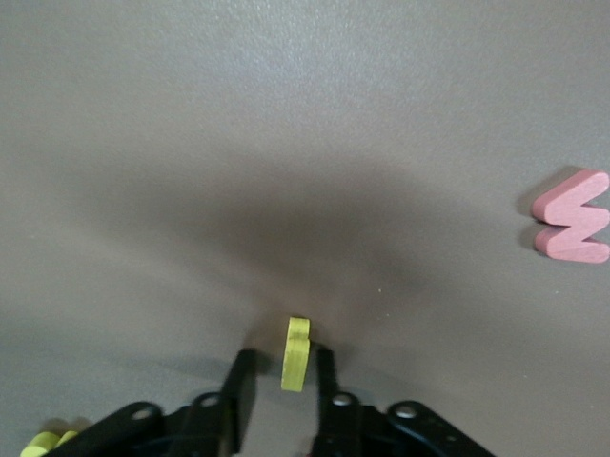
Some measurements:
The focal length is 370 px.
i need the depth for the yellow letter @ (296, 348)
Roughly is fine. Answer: It's 141 mm away.
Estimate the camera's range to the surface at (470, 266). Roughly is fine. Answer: It's about 148 mm away.
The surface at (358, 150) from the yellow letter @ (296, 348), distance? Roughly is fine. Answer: 78 mm
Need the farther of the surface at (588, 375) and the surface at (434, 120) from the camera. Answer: The more distant is the surface at (588, 375).
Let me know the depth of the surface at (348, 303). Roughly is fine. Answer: 152 mm from the camera.
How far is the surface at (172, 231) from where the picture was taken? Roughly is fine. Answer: I'd say 142 mm.
